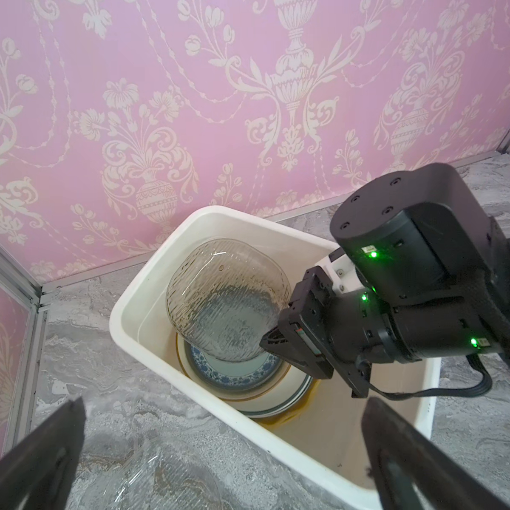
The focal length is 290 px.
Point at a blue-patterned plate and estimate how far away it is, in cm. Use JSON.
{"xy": [241, 376], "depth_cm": 39.3}
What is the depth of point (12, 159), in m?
0.452
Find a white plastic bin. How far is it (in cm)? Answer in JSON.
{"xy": [315, 443], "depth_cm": 38.7}
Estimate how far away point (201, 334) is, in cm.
44.1
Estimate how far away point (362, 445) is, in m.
0.380
